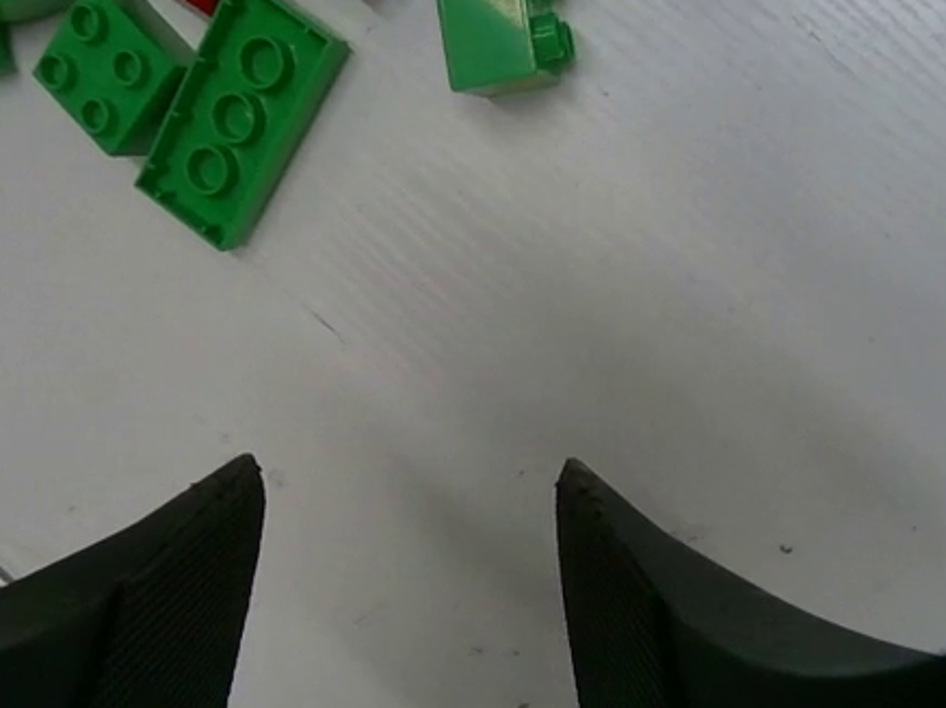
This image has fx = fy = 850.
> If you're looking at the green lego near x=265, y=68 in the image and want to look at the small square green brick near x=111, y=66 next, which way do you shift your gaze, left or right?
Left.
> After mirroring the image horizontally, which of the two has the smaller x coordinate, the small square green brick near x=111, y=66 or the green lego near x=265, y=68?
The green lego.
